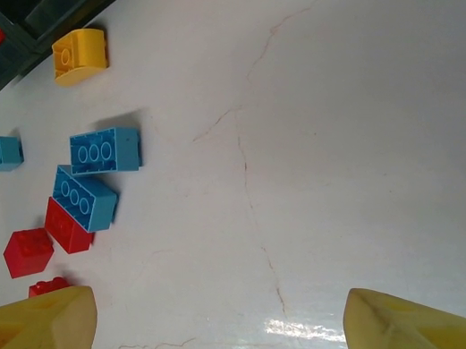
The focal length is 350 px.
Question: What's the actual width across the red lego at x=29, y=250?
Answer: roughly 5.0 centimeters

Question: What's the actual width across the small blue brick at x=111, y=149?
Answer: roughly 3.1 centimeters

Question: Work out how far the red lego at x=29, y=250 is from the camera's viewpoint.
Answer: roughly 34.1 centimeters

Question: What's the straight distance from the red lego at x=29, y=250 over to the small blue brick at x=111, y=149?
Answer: roughly 16.7 centimeters

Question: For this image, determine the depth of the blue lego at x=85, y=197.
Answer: roughly 27.8 centimeters

